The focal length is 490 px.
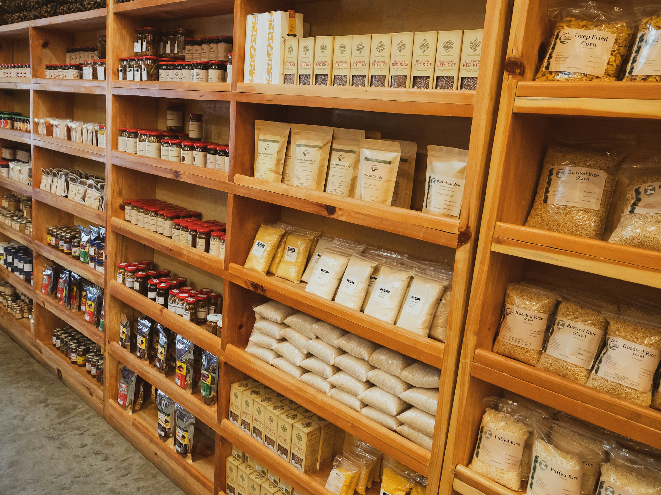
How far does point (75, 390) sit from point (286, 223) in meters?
2.00

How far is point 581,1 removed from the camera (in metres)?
1.24

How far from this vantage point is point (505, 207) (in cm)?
125

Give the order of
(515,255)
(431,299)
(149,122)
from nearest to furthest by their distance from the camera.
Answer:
(515,255), (431,299), (149,122)

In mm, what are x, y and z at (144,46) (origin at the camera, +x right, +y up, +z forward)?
(-901, 979, 2400)

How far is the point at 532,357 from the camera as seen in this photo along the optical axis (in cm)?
126

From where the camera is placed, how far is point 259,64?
1.76 meters

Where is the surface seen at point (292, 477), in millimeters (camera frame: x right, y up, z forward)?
(-140, -842, 1806)

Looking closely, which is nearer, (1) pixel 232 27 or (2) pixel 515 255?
(2) pixel 515 255

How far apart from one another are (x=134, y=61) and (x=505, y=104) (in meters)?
1.93

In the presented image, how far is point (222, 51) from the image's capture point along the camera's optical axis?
6.77 feet

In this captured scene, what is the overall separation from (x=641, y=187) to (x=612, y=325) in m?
0.33

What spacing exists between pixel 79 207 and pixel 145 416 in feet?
4.11

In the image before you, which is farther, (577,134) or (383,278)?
(383,278)

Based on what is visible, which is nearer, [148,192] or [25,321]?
[148,192]

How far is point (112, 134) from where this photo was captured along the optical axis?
8.38 ft

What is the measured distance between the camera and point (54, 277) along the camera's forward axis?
3393mm

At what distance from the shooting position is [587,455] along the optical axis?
4.02ft

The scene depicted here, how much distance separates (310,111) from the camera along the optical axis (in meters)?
1.97

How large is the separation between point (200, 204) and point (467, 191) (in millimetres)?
1645

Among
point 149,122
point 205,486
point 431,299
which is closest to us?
point 431,299

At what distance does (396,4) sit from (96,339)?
2.39 meters

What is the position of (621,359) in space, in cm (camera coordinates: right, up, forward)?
(66, -25, 112)
